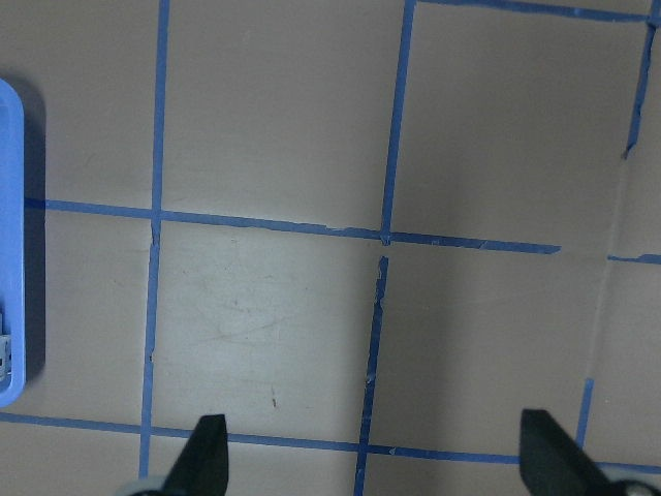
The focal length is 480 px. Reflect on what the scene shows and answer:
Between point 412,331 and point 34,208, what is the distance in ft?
1.367

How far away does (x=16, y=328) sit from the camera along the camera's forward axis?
487 millimetres

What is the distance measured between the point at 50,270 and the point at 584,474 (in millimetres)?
533

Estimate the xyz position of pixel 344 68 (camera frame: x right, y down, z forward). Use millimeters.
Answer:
(11, -181, 480)

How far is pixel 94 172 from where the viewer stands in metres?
0.491

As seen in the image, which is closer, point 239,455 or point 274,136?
point 274,136

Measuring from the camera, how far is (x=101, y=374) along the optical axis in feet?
1.709

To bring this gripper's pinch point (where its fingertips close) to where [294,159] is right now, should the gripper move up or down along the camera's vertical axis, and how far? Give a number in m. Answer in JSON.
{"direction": "up", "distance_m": 0.150}

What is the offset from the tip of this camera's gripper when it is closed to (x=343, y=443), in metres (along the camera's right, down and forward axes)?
(-0.001, 0.159, 0.374)

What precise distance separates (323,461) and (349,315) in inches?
6.70

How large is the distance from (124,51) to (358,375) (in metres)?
0.412

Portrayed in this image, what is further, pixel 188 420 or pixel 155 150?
pixel 188 420

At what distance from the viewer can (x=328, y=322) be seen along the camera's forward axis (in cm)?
51.6

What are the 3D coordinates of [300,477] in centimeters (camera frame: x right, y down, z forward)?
(-3.8, 25.7, 54.0)

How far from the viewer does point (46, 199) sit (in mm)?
494

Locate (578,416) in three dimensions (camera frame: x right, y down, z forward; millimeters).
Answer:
(274, 186, 533)

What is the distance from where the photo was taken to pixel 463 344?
52.0 centimetres

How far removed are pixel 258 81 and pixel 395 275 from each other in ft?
0.797

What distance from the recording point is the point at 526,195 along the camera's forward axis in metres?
0.499

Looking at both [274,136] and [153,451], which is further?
[153,451]

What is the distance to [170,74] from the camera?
0.479 m

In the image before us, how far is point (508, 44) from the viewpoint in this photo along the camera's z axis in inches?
18.82

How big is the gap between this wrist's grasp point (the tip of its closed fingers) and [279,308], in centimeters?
36.0

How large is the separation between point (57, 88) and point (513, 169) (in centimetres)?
47.1

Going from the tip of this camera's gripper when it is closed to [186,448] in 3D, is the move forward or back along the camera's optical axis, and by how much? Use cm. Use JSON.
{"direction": "back", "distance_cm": 3.6}
